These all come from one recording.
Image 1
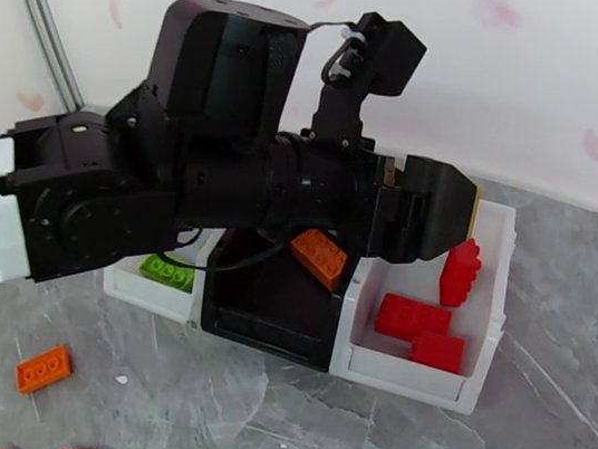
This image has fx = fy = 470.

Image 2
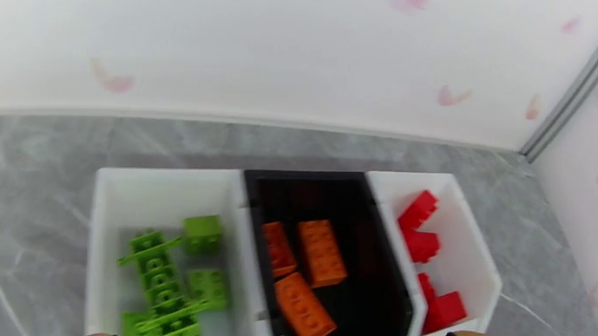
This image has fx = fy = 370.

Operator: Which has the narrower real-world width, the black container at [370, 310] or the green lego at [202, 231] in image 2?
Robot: the green lego
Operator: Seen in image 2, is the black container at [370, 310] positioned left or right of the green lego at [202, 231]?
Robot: right
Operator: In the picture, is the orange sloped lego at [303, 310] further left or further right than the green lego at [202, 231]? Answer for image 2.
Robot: right
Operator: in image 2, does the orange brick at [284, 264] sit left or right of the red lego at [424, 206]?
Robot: left
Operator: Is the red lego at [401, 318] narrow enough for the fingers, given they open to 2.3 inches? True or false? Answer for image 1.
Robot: true
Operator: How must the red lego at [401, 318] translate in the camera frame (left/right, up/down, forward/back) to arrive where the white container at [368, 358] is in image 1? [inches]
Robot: left 1.4 inches, down 1.0 inches and back 1.7 inches
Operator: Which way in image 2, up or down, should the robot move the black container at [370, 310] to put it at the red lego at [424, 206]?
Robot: up
